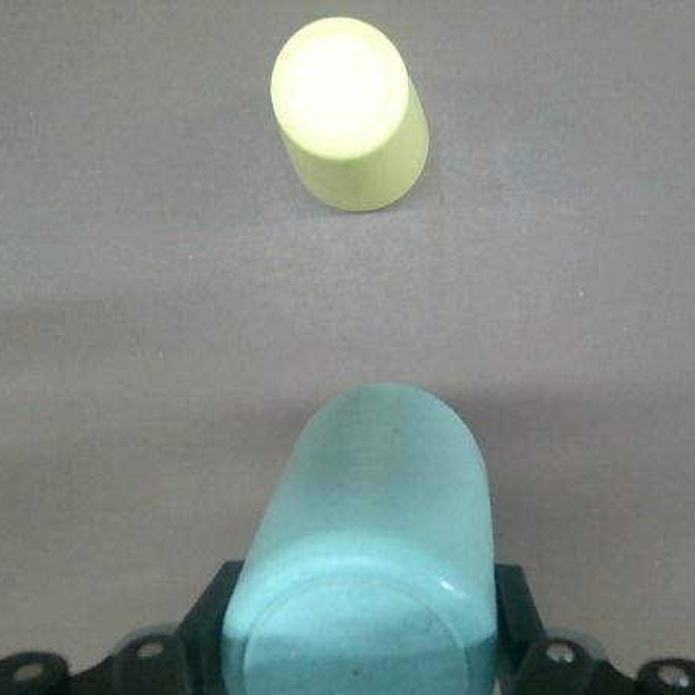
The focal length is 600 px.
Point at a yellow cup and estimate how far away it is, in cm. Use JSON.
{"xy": [345, 101], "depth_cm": 24.4}
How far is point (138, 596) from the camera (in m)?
0.354
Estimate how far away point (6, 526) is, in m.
0.349
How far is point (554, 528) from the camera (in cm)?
34.8
